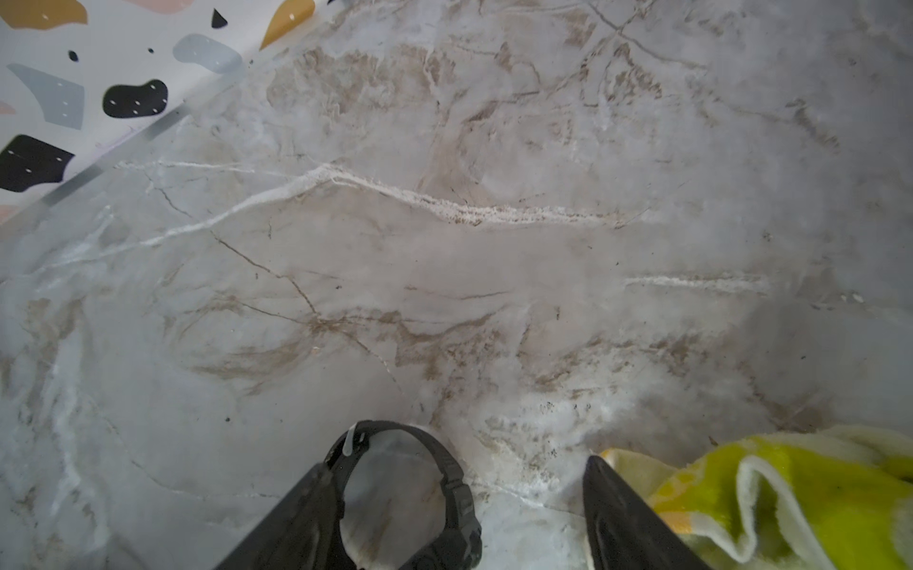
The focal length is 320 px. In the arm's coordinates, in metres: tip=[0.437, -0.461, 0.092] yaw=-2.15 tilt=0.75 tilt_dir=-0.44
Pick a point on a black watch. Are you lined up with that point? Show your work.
Black watch: pixel (457, 493)
Spot straight below the gripper: (469, 439)
Gap right in the image ≈ -0.005 m
Gap up in the image ≈ -0.019 m
Image right, in the arm's axes = (cos(yaw), sin(yaw)) = (cos(-2.15), sin(-2.15)) = (-0.547, -0.837)
Image up, in the arm's axes = (-sin(yaw), cos(yaw)) = (0.837, -0.547)
Move = gap right · image right + gap up · image up = -0.005 · (-0.547, -0.837) + (-0.019) · (0.837, -0.547) = (-0.013, 0.015) m
New position = tip + move = (0.437, -0.461) + (-0.013, 0.015) = (0.424, -0.446) m
Length of the move = √((-0.013)² + 0.015²) = 0.01985 m
Lined up (within 0.02 m)? 0.01985 < 0.02, so yes
